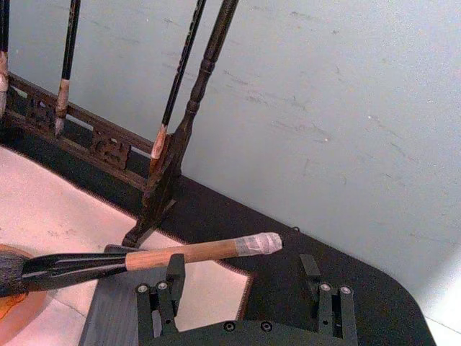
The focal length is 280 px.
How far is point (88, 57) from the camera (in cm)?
47.4
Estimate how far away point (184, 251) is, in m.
0.206
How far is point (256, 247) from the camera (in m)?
0.204
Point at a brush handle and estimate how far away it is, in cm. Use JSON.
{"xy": [263, 243], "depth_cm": 20.4}
